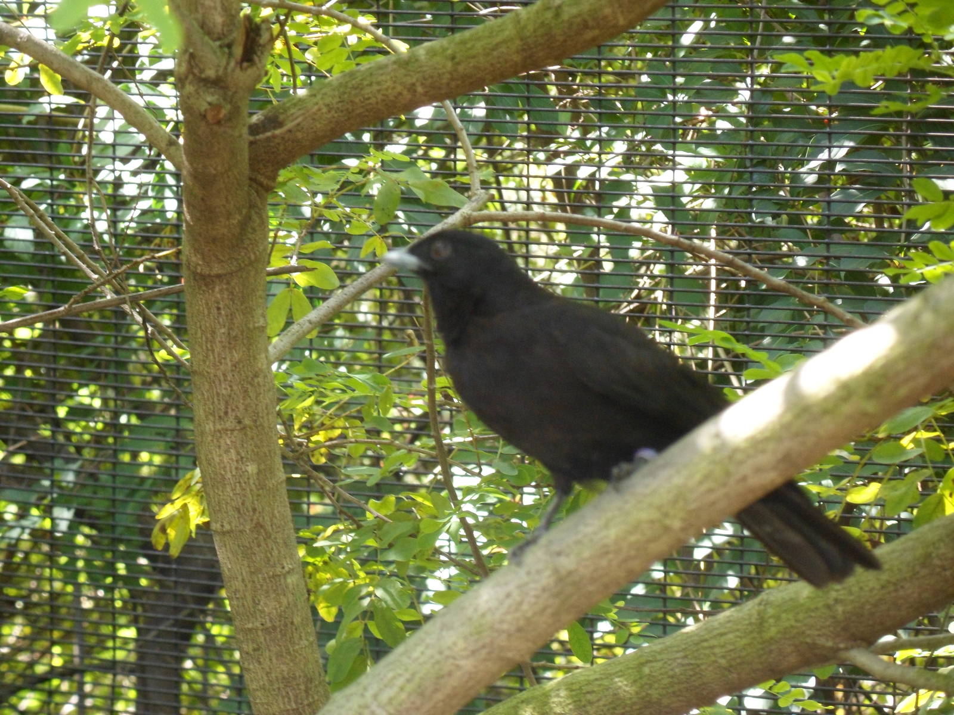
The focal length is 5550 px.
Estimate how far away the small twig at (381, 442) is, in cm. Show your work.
Endpoints: (323, 442), (475, 475)
True size ≈ 13.8 cm
Apparent size = √((475 − 323)² + (475 − 442)²) = 156 px
Depth = focal length × true size / apparent size = 5550 × 13.8 / 156 = 491.0 cm
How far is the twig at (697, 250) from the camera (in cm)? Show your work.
Endpoints: (473, 212), (858, 318)
True size ≈ 34.9 cm
Apparent size = √((858 − 473)² + (318 − 212)²) = 399 px
Depth = focal length × true size / apparent size = 5550 × 34.9 / 399 = 485.5 cm
